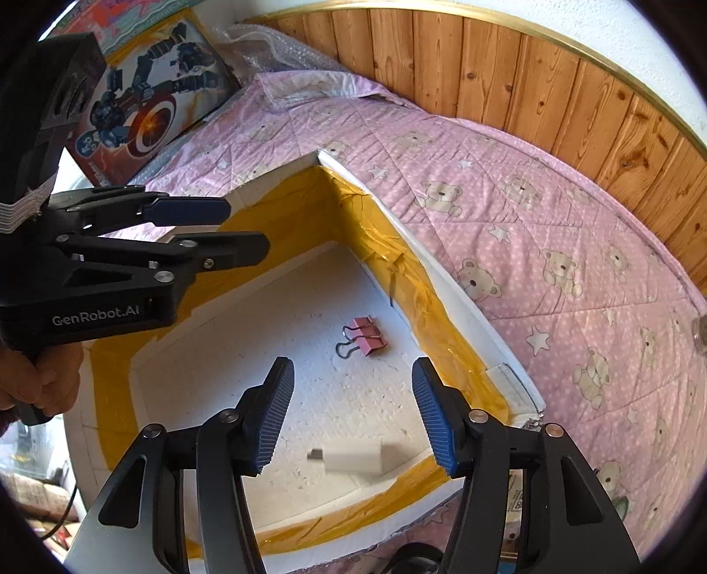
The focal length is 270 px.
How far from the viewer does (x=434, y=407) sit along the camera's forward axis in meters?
0.085

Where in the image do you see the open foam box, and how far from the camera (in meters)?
(455, 287), 0.127 meters

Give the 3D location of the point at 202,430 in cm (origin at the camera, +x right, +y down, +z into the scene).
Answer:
(-4.5, 4.2, 6.7)

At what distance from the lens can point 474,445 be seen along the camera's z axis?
6.5 cm

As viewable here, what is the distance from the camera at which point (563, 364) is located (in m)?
0.202

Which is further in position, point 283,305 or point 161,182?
point 161,182

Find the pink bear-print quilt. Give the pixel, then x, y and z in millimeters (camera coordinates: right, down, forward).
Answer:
[553, 212], at (277, -109, 284)

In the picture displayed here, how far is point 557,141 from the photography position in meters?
0.289

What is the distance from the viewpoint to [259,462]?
0.064 metres

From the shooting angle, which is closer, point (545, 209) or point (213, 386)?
point (213, 386)

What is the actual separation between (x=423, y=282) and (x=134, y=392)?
0.327 m

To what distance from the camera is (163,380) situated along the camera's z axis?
0.241m

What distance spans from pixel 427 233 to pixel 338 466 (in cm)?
24.9

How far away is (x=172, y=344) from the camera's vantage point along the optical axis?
26.1 cm

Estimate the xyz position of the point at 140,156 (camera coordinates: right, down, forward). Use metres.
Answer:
(-0.498, -0.325, 0.443)

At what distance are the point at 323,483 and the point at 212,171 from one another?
48.3 centimetres

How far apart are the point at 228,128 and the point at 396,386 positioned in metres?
0.563

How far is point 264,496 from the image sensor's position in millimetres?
184

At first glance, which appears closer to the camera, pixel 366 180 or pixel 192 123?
pixel 366 180
